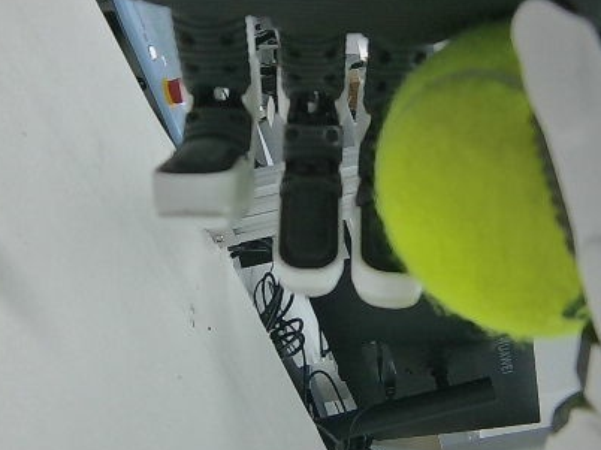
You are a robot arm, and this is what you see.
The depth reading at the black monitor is 115.8 cm.
